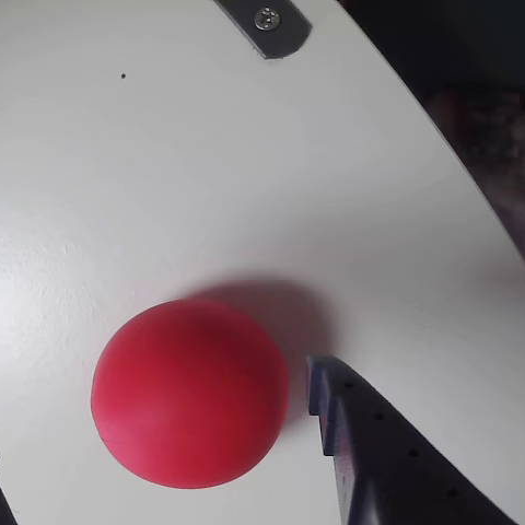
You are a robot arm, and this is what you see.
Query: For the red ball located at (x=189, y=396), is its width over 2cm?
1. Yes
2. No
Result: 1
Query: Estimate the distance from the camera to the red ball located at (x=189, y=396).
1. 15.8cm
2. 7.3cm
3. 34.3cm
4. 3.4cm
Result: 1
